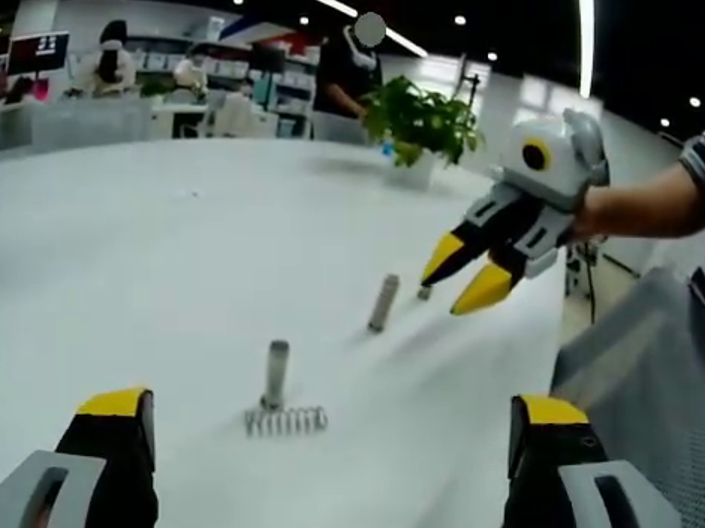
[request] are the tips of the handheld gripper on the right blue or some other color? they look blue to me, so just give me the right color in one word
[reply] yellow
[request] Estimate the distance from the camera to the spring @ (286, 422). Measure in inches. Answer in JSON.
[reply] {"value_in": 7.4}
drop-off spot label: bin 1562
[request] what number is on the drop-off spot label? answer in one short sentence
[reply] the drop-off spot is bin 1562.
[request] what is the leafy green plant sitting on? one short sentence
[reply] the plant is on the white table.
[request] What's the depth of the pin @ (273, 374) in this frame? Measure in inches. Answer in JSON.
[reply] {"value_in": 7.1}
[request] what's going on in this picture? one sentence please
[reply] a gripper camera looks over a white table with a few small metal parts on it, while someone holds another gripper with yellow tips on the right and people are in the office behind.
